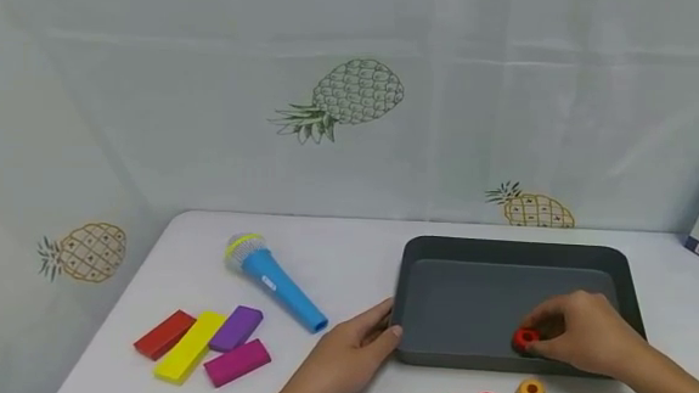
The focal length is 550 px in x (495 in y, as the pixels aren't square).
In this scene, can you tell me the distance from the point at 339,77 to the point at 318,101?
4.3cm

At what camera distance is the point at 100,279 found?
763 mm

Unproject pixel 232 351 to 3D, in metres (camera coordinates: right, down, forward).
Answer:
(-0.120, 0.180, 0.595)

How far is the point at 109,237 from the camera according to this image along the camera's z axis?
2.537ft

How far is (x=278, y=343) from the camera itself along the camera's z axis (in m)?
0.61

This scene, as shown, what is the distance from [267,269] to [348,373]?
22.1 centimetres

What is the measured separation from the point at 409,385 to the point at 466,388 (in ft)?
0.19

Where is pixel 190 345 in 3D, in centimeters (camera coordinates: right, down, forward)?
(-16.6, 17.6, 61.2)

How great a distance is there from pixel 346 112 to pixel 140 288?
33.6 cm

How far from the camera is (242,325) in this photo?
2.051ft

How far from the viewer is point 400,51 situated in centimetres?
55.0

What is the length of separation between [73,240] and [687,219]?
2.494 ft

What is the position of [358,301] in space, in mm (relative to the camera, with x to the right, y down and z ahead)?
(11, 145, 686)

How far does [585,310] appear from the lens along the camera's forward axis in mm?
480

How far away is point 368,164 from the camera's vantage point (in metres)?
0.68

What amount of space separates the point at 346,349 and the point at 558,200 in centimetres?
35.5

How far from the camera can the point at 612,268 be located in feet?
2.10

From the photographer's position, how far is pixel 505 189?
674 mm
